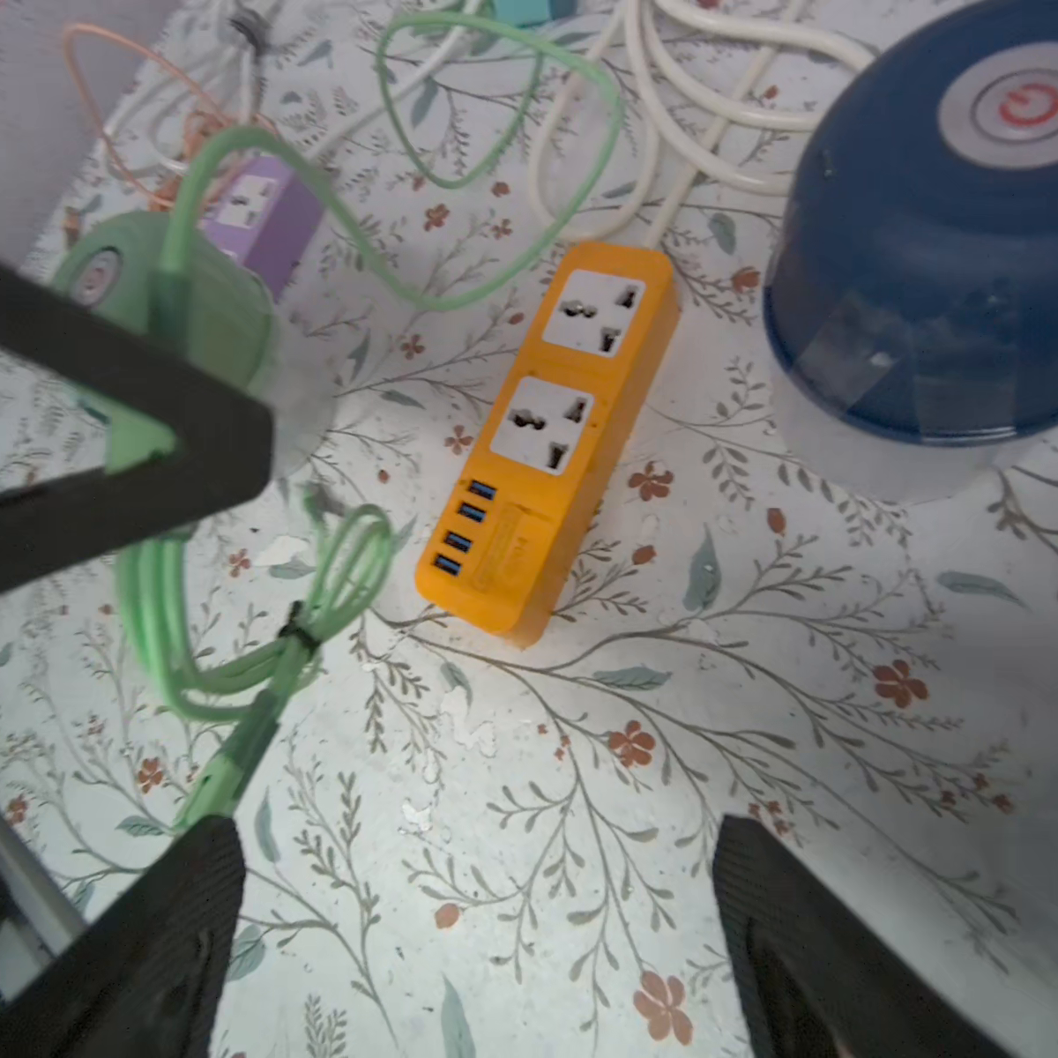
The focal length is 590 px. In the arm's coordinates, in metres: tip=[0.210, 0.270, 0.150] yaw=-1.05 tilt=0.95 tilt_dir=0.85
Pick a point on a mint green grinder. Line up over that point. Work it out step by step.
Mint green grinder: pixel (227, 321)
Going straight down, the gripper lands at: (639, 824)
Gap right in the image ≈ -0.135 m
Gap up in the image ≈ 0.177 m
Image right, in the arm's axes = (cos(yaw), sin(yaw)) = (cos(-1.05), sin(-1.05)) = (0.498, -0.867)
Image up, in the arm's axes = (-sin(yaw), cos(yaw)) = (0.867, 0.498)
Move = gap right · image right + gap up · image up = -0.135 · (0.498, -0.867) + 0.177 · (0.867, 0.498) = (0.086, 0.205) m
Goal = tip + move = (0.210, 0.270) + (0.086, 0.205) = (0.296, 0.475) m
Length of the move = √(0.086² + 0.205²) = 0.222 m
Lined up to begin with (within 0.02 m)? 0.222 ≥ 0.02, so no
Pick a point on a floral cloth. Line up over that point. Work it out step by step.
Floral cloth: pixel (555, 778)
Going straight down, the gripper lands at: (639, 824)
Gap right in the image ≈ -0.029 m
Gap up in the image ≈ 0.013 m
Image right, in the arm's axes = (cos(yaw), sin(yaw)) = (cos(-1.05), sin(-1.05)) = (0.498, -0.867)
Image up, in the arm's axes = (-sin(yaw), cos(yaw)) = (0.867, 0.498)
Move = gap right · image right + gap up · image up = -0.029 · (0.498, -0.867) + 0.013 · (0.867, 0.498) = (-0.003, 0.032) m
Goal = tip + move = (0.210, 0.270) + (-0.003, 0.032) = (0.207, 0.302) m
Length of the move = √((-0.003)² + 0.032²) = 0.032 m
Lined up to begin with (within 0.02 m)? 0.032 ≥ 0.02, so no
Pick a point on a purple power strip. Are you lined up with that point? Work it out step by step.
Purple power strip: pixel (262, 211)
Going straight down, the gripper lands at: (639, 824)
Gap right in the image ≈ -0.180 m
Gap up in the image ≈ 0.303 m
Image right, in the arm's axes = (cos(yaw), sin(yaw)) = (cos(-1.05), sin(-1.05)) = (0.498, -0.867)
Image up, in the arm's axes = (-sin(yaw), cos(yaw)) = (0.867, 0.498)
Move = gap right · image right + gap up · image up = -0.180 · (0.498, -0.867) + 0.303 · (0.867, 0.498) = (0.173, 0.307) m
Goal = tip + move = (0.210, 0.270) + (0.173, 0.307) = (0.383, 0.577) m
Length of the move = √(0.173² + 0.307²) = 0.352 m
Lined up (within 0.02 m)? 0.352 ≥ 0.02, so no
